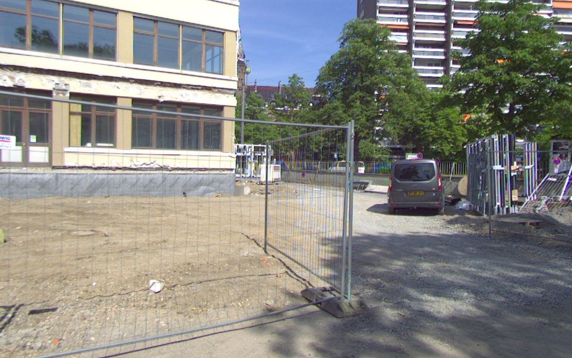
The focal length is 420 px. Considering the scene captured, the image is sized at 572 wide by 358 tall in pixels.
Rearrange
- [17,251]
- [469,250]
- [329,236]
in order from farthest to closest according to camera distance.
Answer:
[329,236]
[469,250]
[17,251]

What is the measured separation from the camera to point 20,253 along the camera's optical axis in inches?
256

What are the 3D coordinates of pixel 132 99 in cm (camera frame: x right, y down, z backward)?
(-799, -398, -2171)

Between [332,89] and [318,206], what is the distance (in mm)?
18944

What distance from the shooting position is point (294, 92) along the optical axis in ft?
143

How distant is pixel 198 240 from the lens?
27.3 feet

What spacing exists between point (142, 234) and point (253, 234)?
92.2 inches

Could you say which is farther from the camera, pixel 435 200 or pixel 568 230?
pixel 435 200

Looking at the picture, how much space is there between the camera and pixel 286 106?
1743 inches

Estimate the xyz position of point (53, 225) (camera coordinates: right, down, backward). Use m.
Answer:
(-5.25, 1.01, -9.41)

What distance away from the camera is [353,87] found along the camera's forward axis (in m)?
32.7

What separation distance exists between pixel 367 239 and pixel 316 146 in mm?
64508

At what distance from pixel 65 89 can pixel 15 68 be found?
2.19 metres

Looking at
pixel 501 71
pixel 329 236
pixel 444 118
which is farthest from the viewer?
pixel 444 118

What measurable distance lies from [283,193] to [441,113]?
32.7 meters

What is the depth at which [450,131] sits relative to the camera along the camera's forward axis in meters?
46.7

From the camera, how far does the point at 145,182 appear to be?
21.9 m

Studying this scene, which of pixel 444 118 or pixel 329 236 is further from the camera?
pixel 444 118

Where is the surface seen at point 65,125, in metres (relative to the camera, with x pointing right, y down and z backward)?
(-10.58, -2.49, -19.99)

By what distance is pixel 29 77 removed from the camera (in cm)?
1912

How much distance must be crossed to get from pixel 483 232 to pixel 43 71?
19.5 metres

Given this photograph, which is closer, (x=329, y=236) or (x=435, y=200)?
(x=329, y=236)

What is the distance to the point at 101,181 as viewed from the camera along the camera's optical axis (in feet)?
68.5
